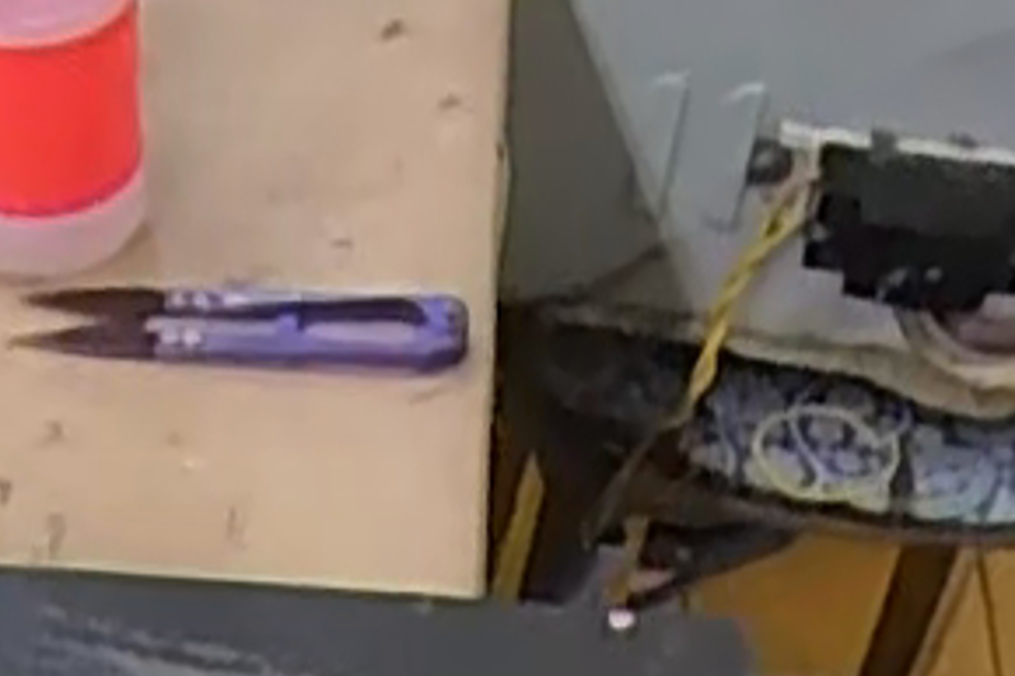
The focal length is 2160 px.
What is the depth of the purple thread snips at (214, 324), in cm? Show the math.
Edges: (15, 338), (467, 347)
Actual size ≈ 10.4 cm
Apparent size = √((467 − 15)² + (347 − 338)²) = 452 px
Distance from the camera = focal length × actual size ÷ apparent size = 2160 × 10.4 ÷ 452 = 49.7 cm
